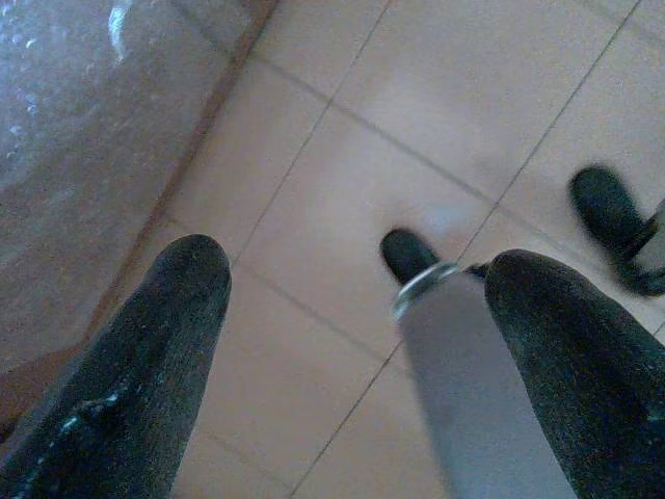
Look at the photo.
- point x=118, y=225 further than 40 centimetres from cam
- yep
- Let me know the depth of point x=491, y=169. Report lengths in centimeters. Round it. Write numbers in words.
- sixty-two centimetres
- How far is point x=561, y=142 from me, looking through this camera? Report lengths in centimeters. Round it. Write numbers in words.
- sixty centimetres
- Give the depth of point x=294, y=101 relative to the camera. Report lengths in centimeters. Round it. Write numbers in words.
- sixty-five centimetres
- Point x=637, y=220 or point x=314, y=429, farther from camera?
- point x=314, y=429
- What's the spatial distance between point x=118, y=225 and point x=294, y=101? Report lengths in centimeters. Round it. Write numbers in words.
- thirty-two centimetres
- Can you measure point x=123, y=22 to point x=314, y=429? Report lengths in centimeters. Round it. Write numbers in words.
- sixty-three centimetres
- From the camera, how far is point x=123, y=22? Report lengths in centimeters. Round it. Write numbers in words.
- thirty-five centimetres
